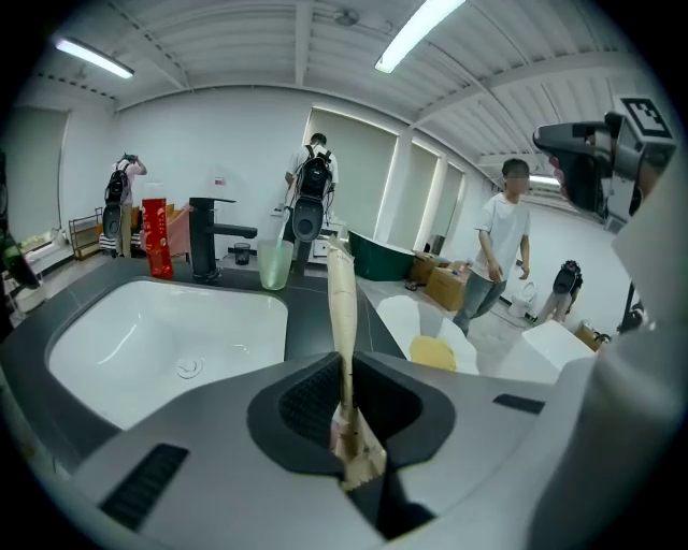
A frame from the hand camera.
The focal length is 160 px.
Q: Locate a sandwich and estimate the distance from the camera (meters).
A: I can't spot any sandwich.
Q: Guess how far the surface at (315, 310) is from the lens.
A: Around 0.31 meters.
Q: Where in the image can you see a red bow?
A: I can't spot any red bow.
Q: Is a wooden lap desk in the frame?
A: No.
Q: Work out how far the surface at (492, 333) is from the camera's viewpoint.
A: Maybe 1.84 meters.
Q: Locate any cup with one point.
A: (273, 264)
